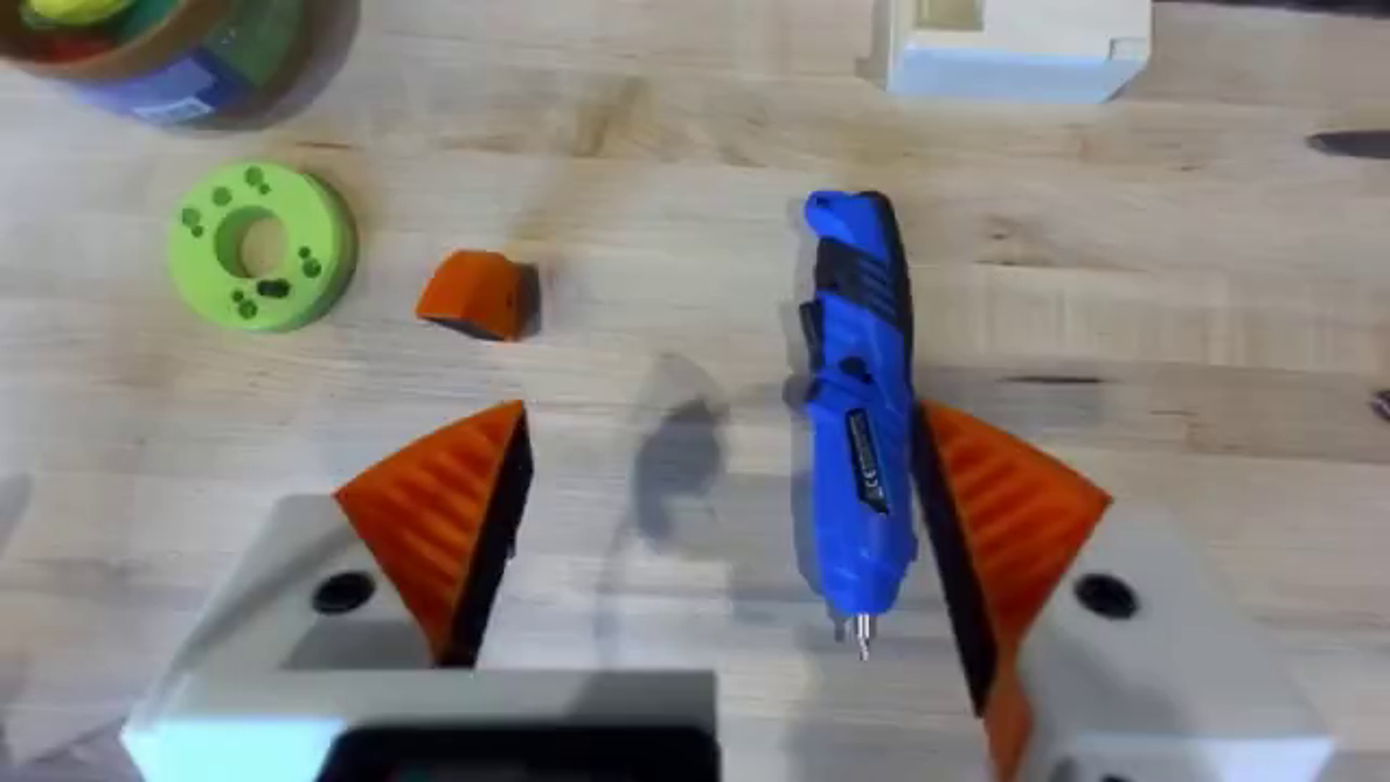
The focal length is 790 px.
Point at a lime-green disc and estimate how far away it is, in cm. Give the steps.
Location: (248, 194)
Edge pixels: (168, 247), (355, 247)
Size in pixels = 355 - 168 = 187 px
True size: about 9.2 cm
Depth = focal length * true size / size in pixels = 790 * 9.2 / 187 = 38.9 cm
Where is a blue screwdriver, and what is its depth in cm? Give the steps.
Location: (856, 316)
Edge pixels: (848, 194), (876, 632)
Size in pixels = sqrt((876 - 848)^2 + (632 - 194)^2) = 439 px
True size: about 21.9 cm
Depth = focal length * true size / size in pixels = 790 * 21.9 / 439 = 39.4 cm
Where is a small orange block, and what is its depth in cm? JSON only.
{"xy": [474, 300], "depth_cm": 34.7}
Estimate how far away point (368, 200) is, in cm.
42.5
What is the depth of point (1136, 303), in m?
0.412
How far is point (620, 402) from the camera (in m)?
0.415
